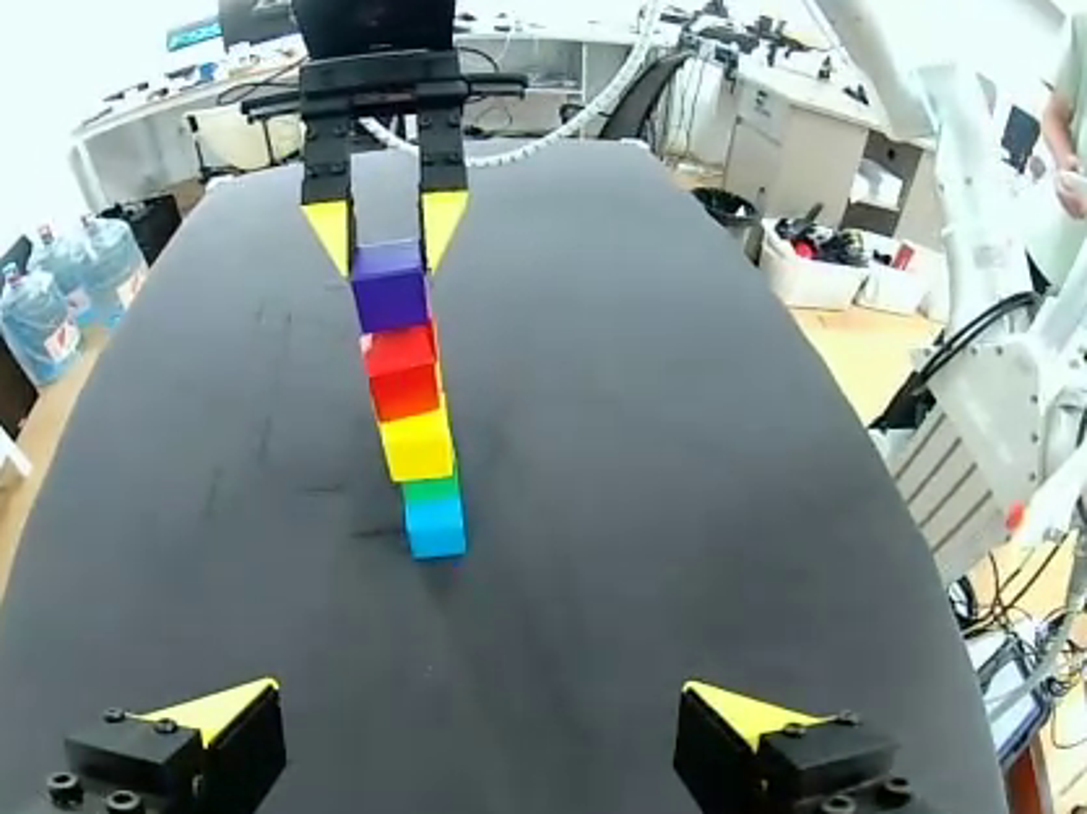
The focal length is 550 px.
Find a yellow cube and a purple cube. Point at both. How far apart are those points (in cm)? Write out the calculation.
Yellow cube: pixel (414, 440), depth ≈ 24.9 cm
Purple cube: pixel (391, 295), depth ≈ 22.0 cm
Offset in the image plane ≈ 6.1 cm
Depth offset = 24.9 - 22.0 = 2.9 cm
Straight-line distance = √(offset in the image plane² + depth offset²) = √(6.1² + 2.9²) = 6.8 cm
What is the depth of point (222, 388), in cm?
40.5
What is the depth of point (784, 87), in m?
1.37
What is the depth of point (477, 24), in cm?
180.8
